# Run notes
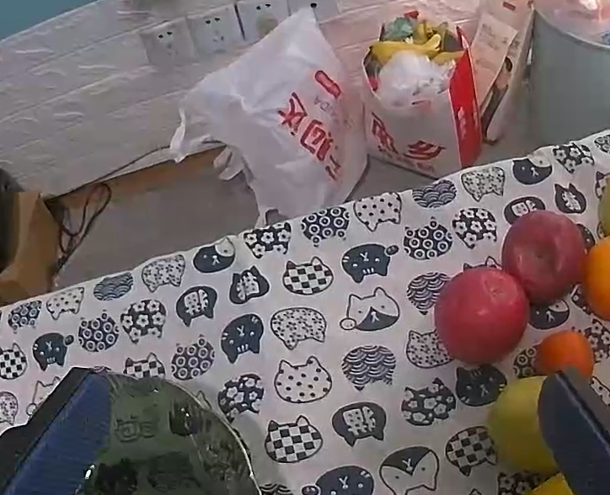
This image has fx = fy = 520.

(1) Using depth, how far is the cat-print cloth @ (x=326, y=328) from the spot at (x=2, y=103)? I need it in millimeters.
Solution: They're about 785 mm apart.
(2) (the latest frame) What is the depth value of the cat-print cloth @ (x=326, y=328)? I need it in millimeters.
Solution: 401 mm from the camera.
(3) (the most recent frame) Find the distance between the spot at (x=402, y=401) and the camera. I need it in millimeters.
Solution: 369 mm from the camera.
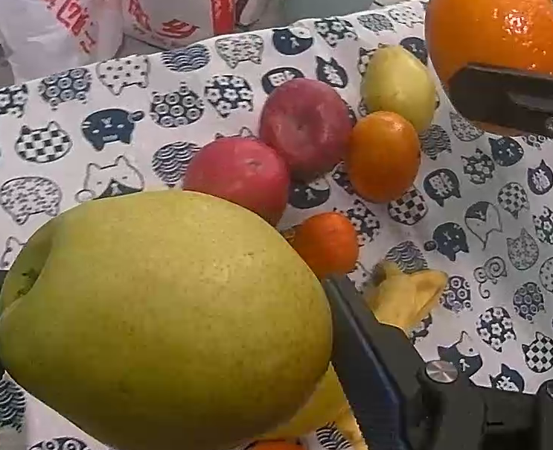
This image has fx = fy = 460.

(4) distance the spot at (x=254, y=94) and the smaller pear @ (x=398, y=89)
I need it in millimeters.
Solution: My estimate is 121 mm.
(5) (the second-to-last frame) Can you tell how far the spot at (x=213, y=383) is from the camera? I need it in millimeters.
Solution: I'd estimate 393 mm.
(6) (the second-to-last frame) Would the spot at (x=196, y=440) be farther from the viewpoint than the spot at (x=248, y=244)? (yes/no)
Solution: no
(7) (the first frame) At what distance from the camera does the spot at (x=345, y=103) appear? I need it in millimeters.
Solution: 858 mm from the camera.
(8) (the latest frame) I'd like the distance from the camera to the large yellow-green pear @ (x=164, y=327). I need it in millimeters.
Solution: Roughly 73 mm.
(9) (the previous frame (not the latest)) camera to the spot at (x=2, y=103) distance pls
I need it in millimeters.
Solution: Somewhere near 816 mm.
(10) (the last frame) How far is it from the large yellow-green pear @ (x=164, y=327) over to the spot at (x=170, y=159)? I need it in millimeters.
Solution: 271 mm or so.
